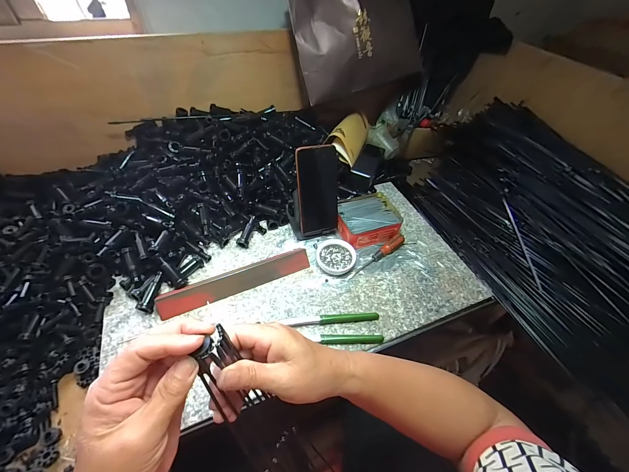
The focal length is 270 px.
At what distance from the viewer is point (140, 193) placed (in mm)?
526

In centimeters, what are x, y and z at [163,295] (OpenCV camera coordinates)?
(-24.3, 9.6, 44.1)

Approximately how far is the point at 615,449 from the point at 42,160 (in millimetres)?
1843

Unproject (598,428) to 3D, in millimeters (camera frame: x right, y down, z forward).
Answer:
(950, 644, 916)

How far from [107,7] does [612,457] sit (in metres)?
2.32

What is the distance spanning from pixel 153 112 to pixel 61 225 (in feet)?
1.00

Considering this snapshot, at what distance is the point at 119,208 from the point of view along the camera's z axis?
48.7 cm

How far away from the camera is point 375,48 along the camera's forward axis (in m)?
0.60

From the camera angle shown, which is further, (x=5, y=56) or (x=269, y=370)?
(x=5, y=56)

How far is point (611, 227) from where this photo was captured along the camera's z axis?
479 mm

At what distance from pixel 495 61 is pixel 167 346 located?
0.97 metres

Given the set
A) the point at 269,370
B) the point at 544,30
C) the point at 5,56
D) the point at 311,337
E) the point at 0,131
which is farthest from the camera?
the point at 544,30

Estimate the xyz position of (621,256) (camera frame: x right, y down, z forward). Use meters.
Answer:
(0.502, 0.033, 0.449)

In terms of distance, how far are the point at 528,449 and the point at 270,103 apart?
767 mm

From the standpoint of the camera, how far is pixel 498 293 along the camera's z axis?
1.699 feet

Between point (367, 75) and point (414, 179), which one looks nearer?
point (367, 75)

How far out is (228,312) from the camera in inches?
17.94

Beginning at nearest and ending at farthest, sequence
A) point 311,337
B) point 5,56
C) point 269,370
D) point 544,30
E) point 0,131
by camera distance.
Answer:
point 269,370
point 311,337
point 5,56
point 0,131
point 544,30

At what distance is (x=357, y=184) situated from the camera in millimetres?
666

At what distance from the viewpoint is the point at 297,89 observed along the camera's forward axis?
2.305 feet

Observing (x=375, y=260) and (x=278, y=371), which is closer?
(x=278, y=371)

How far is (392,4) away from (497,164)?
1.378ft

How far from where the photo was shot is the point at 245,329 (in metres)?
0.25
